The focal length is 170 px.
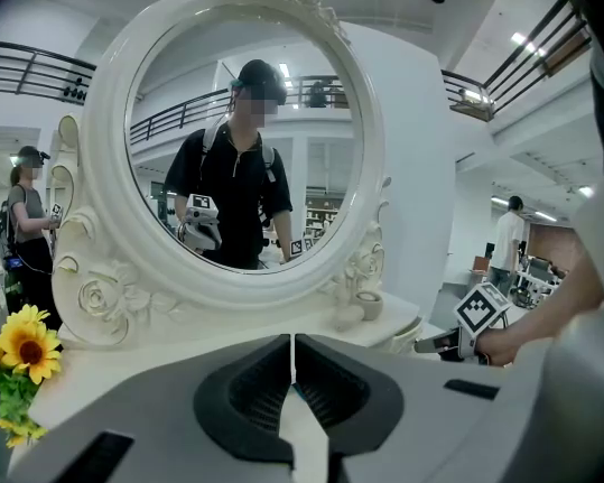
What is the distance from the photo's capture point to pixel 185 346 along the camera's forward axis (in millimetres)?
197

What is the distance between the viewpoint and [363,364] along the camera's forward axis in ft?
0.213

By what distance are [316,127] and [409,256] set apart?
2739 mm

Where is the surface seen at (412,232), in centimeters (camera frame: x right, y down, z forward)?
(47.2, -4.4, 65.8)

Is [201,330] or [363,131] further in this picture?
[363,131]

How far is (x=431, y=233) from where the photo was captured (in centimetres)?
64.4

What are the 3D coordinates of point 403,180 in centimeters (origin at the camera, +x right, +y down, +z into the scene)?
(42.4, -25.5, 63.7)

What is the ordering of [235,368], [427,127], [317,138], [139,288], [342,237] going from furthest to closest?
[317,138] > [427,127] > [342,237] > [139,288] > [235,368]

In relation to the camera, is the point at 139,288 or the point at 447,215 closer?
the point at 139,288

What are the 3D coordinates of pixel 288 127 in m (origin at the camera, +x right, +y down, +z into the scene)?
(-0.210, -1.974, 2.634)

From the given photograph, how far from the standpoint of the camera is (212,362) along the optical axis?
64 millimetres

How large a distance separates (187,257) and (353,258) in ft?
1.061

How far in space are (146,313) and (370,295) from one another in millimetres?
414

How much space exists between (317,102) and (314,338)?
135.77 inches

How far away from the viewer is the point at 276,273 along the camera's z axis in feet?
0.934

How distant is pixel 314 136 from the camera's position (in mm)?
2611

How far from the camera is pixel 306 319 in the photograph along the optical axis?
0.308 meters

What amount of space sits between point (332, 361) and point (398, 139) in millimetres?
825

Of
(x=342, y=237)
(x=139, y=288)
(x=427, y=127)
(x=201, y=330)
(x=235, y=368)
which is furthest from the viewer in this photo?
(x=427, y=127)

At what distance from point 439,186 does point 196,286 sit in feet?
2.947

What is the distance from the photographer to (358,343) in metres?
0.254

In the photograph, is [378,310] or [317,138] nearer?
[378,310]

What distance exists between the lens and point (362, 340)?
0.262 metres
